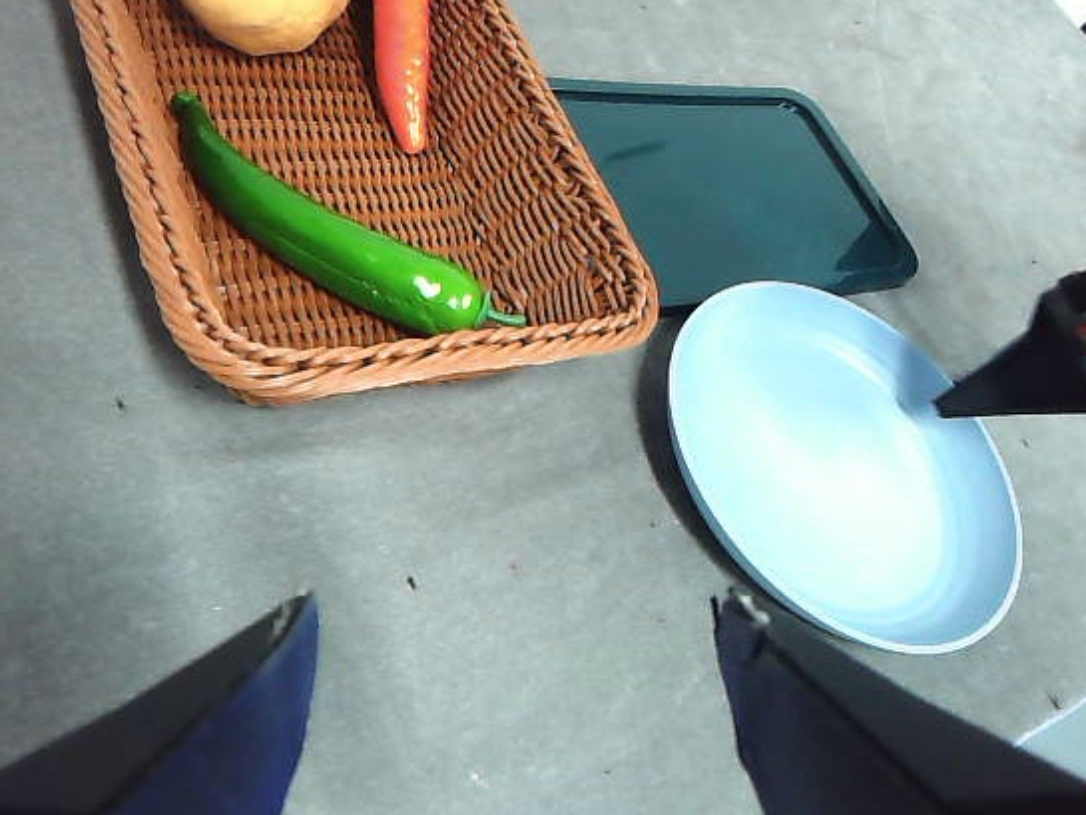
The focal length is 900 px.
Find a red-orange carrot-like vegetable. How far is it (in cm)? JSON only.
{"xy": [397, 26], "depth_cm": 42.7}
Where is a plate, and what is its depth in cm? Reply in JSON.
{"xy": [867, 507], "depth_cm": 45.2}
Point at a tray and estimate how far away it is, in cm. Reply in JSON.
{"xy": [734, 182], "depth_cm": 54.7}
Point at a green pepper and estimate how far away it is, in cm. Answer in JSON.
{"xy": [407, 285], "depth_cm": 34.9}
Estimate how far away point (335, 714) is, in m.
0.302
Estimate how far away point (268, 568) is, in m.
0.318
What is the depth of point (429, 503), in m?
0.355
